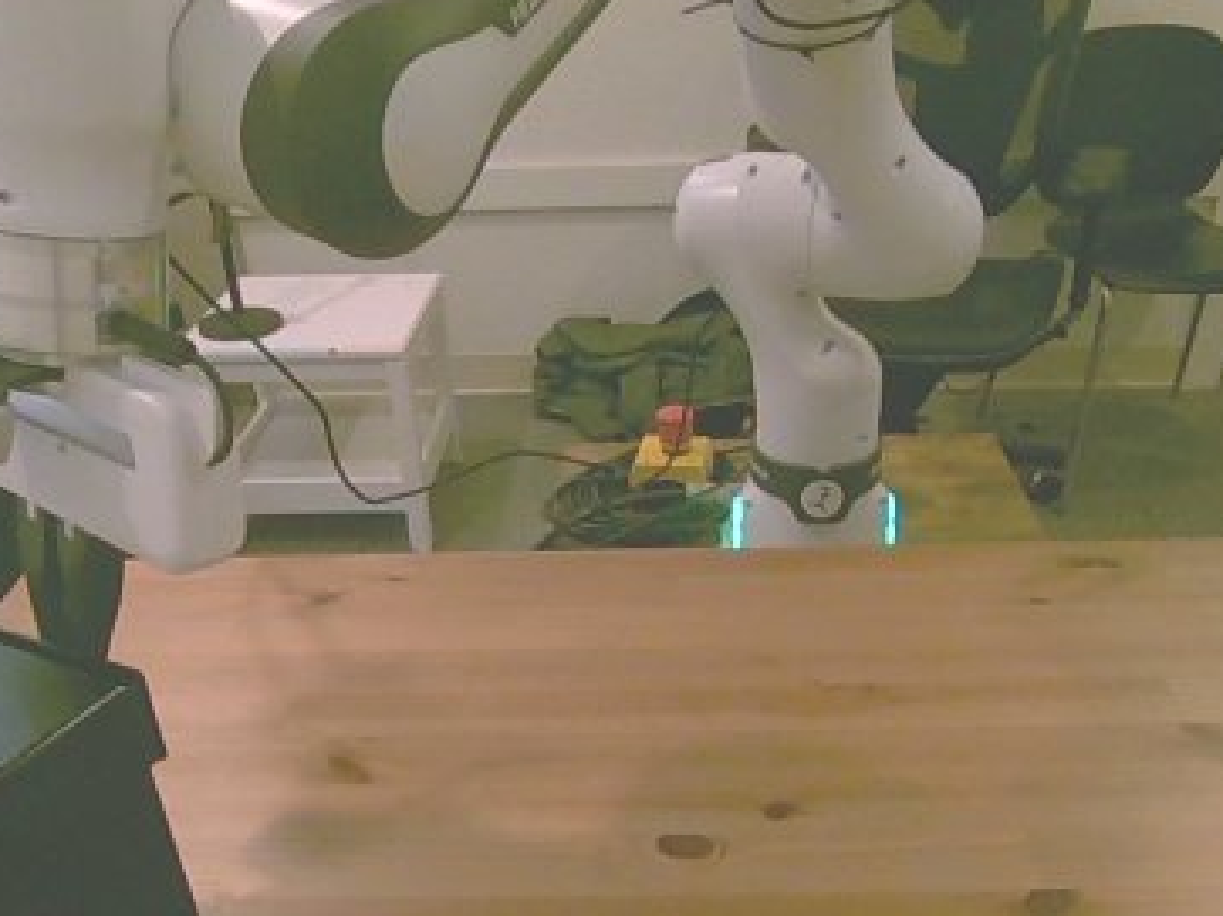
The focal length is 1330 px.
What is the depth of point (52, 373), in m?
0.537
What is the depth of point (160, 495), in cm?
52.4
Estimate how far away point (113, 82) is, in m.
0.492
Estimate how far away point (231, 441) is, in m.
0.535
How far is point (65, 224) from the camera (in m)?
0.504
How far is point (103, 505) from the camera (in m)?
0.547
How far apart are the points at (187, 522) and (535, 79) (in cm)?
24.5
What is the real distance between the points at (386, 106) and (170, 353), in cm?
12.6
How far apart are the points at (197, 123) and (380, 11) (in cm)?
9.1
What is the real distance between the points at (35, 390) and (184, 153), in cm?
11.6
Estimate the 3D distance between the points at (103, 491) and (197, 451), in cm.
5.3
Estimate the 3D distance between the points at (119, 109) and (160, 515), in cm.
15.2
